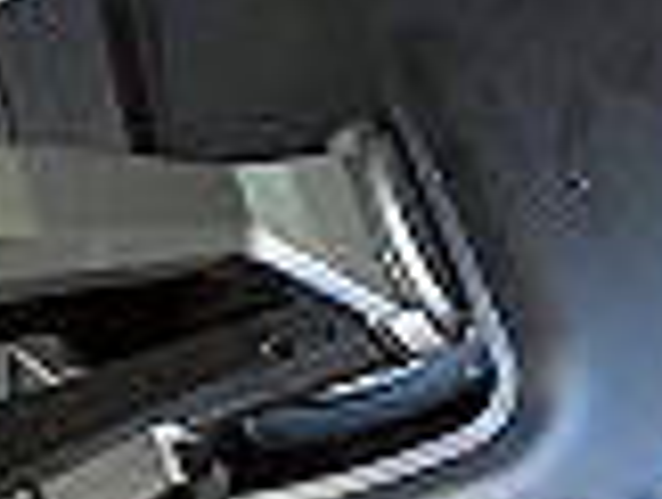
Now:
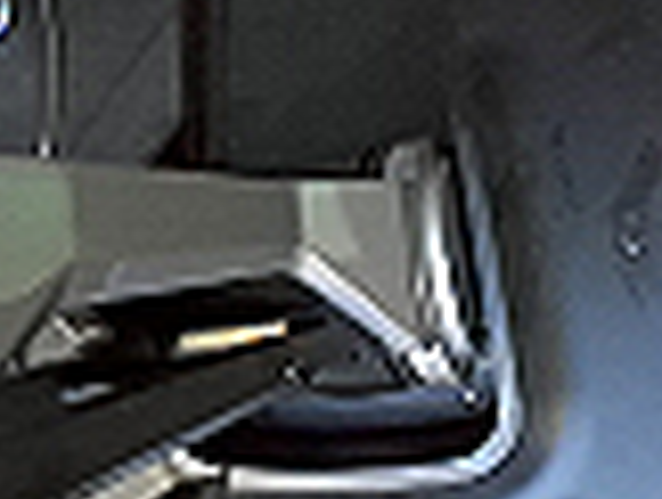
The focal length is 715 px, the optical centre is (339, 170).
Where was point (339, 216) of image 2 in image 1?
[285, 192]
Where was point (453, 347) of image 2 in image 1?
[436, 313]
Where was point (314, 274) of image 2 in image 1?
[269, 249]
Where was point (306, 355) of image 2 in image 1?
[280, 330]
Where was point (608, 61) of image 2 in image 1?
[521, 12]
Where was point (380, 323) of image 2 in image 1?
[347, 290]
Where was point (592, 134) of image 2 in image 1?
[522, 83]
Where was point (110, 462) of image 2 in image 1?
[73, 432]
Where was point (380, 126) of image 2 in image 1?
[324, 129]
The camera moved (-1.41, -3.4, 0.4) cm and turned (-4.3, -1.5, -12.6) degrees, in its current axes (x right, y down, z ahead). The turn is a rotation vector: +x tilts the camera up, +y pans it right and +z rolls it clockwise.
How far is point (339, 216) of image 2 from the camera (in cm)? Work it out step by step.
Same point in image 1: (285, 192)
Lens distortion: small
Without the rotation = (285, 192) rotated by (4.3, 1.5, 12.6) degrees = (306, 128)
Disparity in y = 128 - 216 = -88 px
Pixels from centre = 128 - 170 = -42 px
Depth = (focal length * move down - pixels from centre * move ahead) / disparity = (715 * (-3.4) - (-42) * 0.4) / (-88) = (-2431 - (-16.8)) / (-88) = -2414.2 / (-88) = 27.4 cm
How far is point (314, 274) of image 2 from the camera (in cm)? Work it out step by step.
Same point in image 1: (269, 249)
Lens distortion: small
Without the rotation = (269, 249) rotated by (4.3, 1.5, 12.6) degrees = (278, 180)
Disparity in y = 180 - 274 = -94 px
Pixels from centre = 180 - 170 = 10 px
Depth = (focal length * move down - pixels from centre * move ahead) / disparity = (715 * (-3.4) - 10 * 0.4) / (-94) = (-2431 - 4) / (-94) = -2435 / (-94) = 25.9 cm
